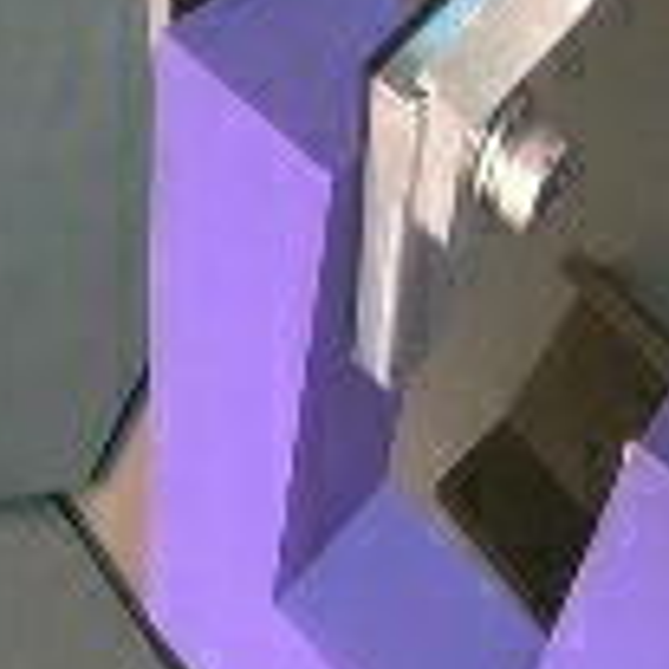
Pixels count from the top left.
Which has more distance from the camera: the spot at (613, 3) or the spot at (263, 334)? Tell me briefly.
Answer:
The spot at (613, 3) is the farther one.
Looking at this photo, what's the depth of the spot at (373, 347) in cm? Roughly is fine. Tell me briefly.
Answer:
Roughly 14 cm from the viewpoint.
Of the spot at (483, 490) and the spot at (431, 282), which one is farther from the camera? Tell me briefly.
Answer:
The spot at (483, 490), by depth.
Pick the farther one: the spot at (522, 256) or the spot at (289, 302). Tell me briefly.
Answer:
It's the spot at (522, 256).
Find the real distance, not the image one, between the spot at (483, 490) and the spot at (613, 3). Give it in cm. Roughly is fine. Tell me briefly.
Answer:
About 15 cm apart.
